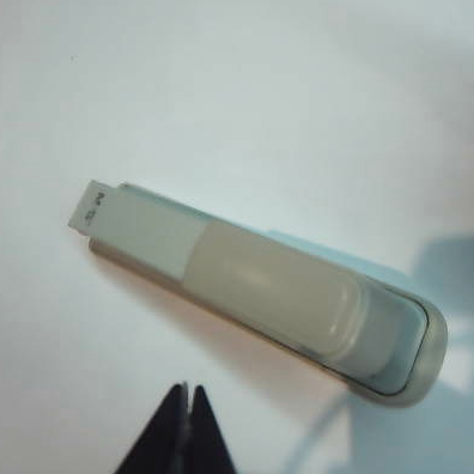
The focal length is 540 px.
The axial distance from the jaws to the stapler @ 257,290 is 6.4 cm.
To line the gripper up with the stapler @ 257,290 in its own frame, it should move 1.3 cm right and 3.3 cm down.
